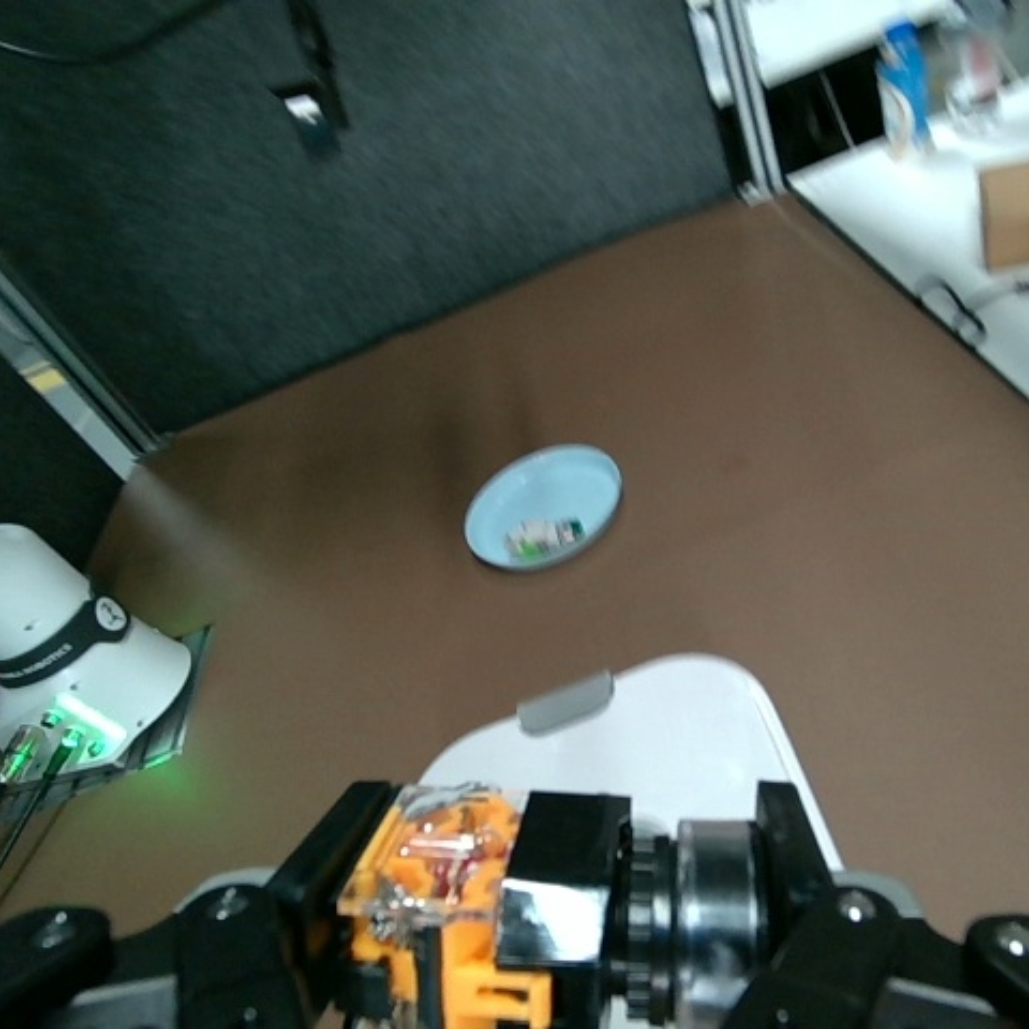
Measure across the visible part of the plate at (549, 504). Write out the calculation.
Real size ~ 18.2 cm
Edge pixels: (470, 545), (618, 472)
Apparent size = sqrt((618 - 470)**2 + (545 - 472)**2) = 165 px
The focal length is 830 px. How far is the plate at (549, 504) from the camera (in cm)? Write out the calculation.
Depth = focal length * real size / apparent size = 830 * 18.2 / 165 = 91.6 cm
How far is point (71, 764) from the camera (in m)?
0.862
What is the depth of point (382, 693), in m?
0.815
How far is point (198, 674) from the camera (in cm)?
93.4
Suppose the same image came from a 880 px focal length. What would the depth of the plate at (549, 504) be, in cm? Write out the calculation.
Depth = focal length * real size / apparent size = 880 * 18.2 / 165 = 97.1 cm
